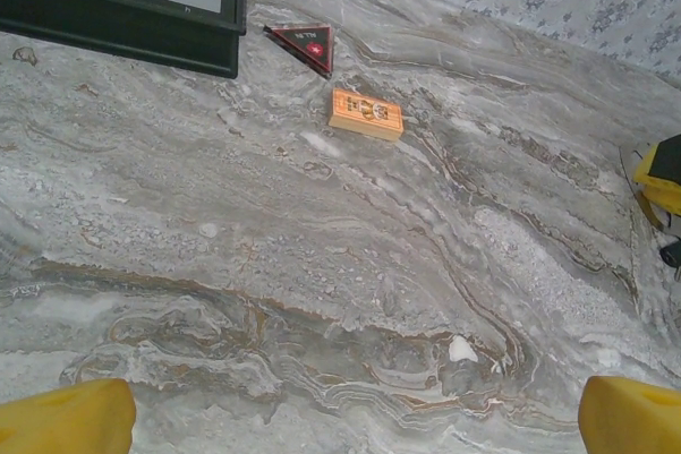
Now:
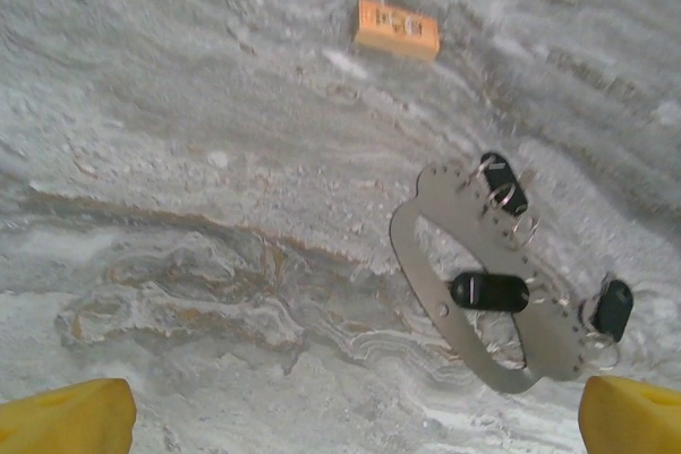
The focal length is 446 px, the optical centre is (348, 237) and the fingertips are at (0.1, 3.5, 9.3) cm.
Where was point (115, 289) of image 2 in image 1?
[114, 347]
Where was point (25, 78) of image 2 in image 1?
[42, 162]
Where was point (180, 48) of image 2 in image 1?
[177, 133]
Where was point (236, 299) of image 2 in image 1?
[222, 355]
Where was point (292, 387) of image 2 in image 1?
[271, 435]
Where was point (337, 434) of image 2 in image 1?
out of view
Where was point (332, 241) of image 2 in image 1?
[308, 302]
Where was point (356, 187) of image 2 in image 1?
[330, 253]
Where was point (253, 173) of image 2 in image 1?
[238, 242]
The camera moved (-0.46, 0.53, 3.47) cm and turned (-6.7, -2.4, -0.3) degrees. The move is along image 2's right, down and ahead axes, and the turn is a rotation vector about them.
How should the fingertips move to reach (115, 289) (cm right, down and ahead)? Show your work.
Match in image 1: (114, 347)
Lens distortion: small
With the camera's turn undone = (114, 347) rotated by (6.7, 2.4, 0.3) degrees = (142, 290)
Disparity in x = 142 - 115 = 27 px
Pixels from centre = 142 - 348 = -206 px
Depth = (focal length × move right - pixels from centre × move ahead) / disparity = (446 × (-0.46) - (-206) × 3.47) / 27 = (-205.16 - (-714.82)) / 27 = 509.66 / 27 = 18.9 cm
Right of the camera = (x - centre x) × depth / focal length = (115 - 348) × 18.9 / 446 = -9.9 cm
Down from the camera = (y - centre y) × depth / focal length = (289 - 237) × 18.9 / 446 = 2.2 cm
Offset = (right, down, depth) - fingertips = (-9.9, 2.2, 18.9) - (0.1, 3.5, 9.3) = (-10.0, -1.3, 9.6) cm
Would closing now pinch that exact spot? no
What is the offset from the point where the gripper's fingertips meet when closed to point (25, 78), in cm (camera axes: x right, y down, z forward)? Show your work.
Match in image 1: (42, 162)
Lens distortion: small
With the camera's turn undone = (42, 162) rotated by (6.7, 2.4, 0.3) degrees = (62, 108)
Disparity in x = 62 - 25 = 37 px
Pixels from centre = 62 - 348 = -286 px
Depth = (focal length × move right - pixels from centre × move ahead) / disparity = (446 × (-0.46) - (-286) × 3.47) / 37 = (-205.16 - (-992.42)) / 37 = 787.26 / 37 = 21.3 cm
Right of the camera ≈ -15.7 cm
Down from the camera ≈ -7.7 cm
Offset = (right, down, depth) - fingertips = (-15.7, -7.7, 21.3) - (0.1, 3.5, 9.3) = (-15.8, -11.2, 12.0) cm
Would closing now pinch that exact spot? no
